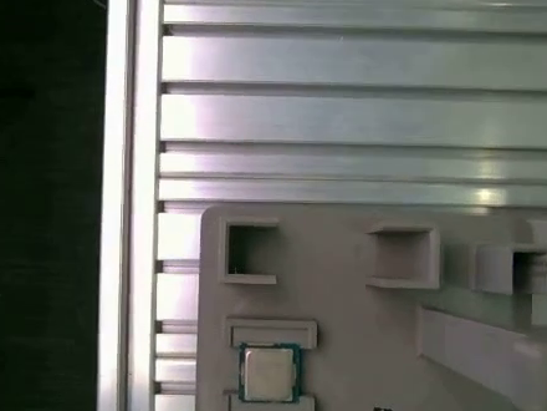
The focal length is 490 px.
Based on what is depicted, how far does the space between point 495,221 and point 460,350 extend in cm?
10.9

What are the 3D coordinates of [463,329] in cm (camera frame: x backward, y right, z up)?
(-25.8, 9.9, -6.5)

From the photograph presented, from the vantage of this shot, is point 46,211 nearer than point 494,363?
No

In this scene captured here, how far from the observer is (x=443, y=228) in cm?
33.0

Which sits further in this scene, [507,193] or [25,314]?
[25,314]

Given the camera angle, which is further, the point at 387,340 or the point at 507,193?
the point at 507,193

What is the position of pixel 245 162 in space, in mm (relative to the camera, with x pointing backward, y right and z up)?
(-332, -19, 28)

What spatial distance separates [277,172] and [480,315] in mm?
163

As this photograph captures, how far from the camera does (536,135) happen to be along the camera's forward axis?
13.60 inches

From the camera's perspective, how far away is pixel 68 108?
1.175 m

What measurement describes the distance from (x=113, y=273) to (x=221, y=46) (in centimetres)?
16.8

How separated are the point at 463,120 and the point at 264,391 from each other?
0.223 m

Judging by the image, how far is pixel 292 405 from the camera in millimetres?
300

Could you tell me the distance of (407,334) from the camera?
12.56 inches

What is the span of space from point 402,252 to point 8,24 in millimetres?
1228

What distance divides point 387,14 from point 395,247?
6.25 inches

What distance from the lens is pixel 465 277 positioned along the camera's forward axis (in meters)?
0.326

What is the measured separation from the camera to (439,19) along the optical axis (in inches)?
13.77

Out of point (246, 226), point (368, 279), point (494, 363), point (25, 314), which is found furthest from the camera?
point (25, 314)

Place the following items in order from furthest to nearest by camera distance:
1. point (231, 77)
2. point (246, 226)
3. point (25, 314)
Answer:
point (25, 314) → point (231, 77) → point (246, 226)

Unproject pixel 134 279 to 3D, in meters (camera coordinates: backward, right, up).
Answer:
(-0.320, -0.092, -0.049)

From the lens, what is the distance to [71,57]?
118.7cm

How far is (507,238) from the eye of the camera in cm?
33.2
